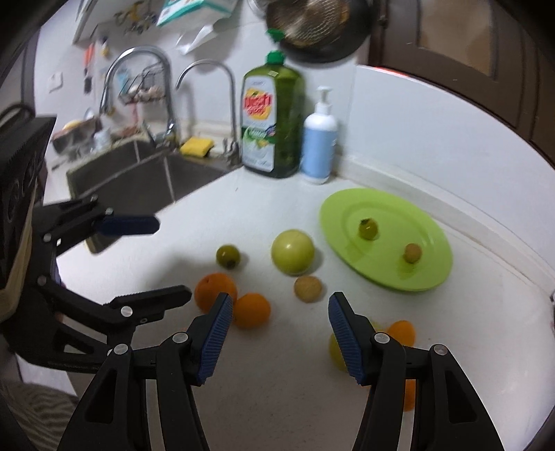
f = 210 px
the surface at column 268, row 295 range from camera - 22.0cm
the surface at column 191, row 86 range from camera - 52.2cm
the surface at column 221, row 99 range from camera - 49.9cm
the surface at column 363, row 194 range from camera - 35.4cm
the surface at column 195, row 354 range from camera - 6.9cm
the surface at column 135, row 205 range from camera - 56.2cm
